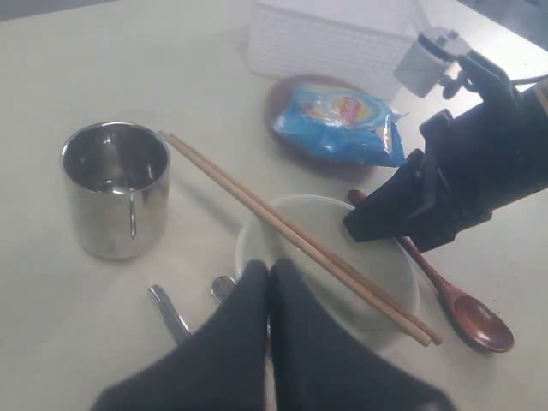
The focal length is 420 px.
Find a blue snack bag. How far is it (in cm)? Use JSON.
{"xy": [336, 123], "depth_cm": 42.5}
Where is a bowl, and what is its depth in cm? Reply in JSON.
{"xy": [379, 260], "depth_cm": 34.9}
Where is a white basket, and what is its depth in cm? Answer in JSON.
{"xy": [354, 42], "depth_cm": 50.5}
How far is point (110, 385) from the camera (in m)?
0.28
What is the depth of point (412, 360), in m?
0.33
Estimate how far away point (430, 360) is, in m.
0.34
